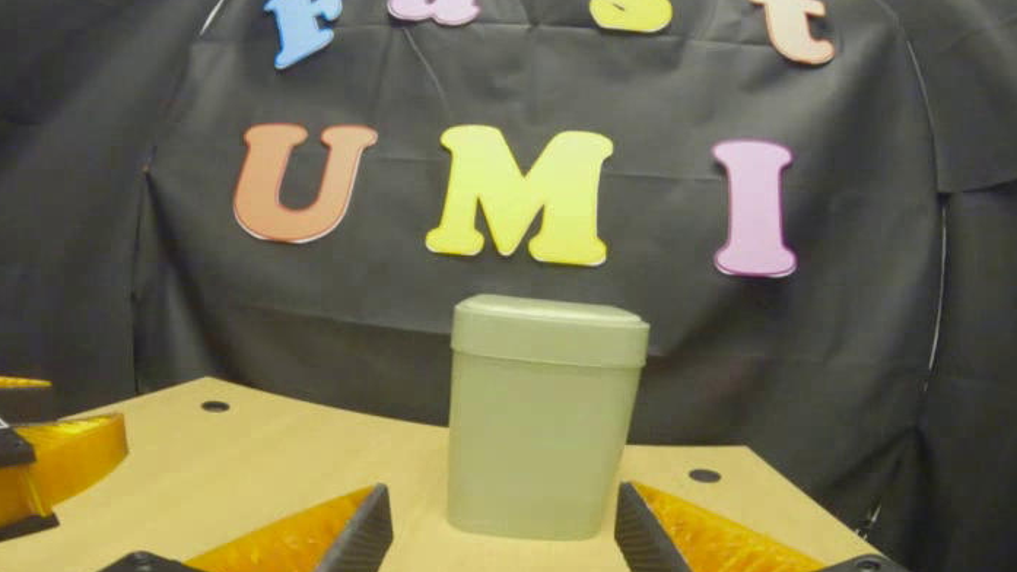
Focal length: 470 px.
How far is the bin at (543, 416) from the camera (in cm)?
48.0
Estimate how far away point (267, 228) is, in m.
0.878
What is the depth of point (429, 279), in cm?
89.3
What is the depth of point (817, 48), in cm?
76.2
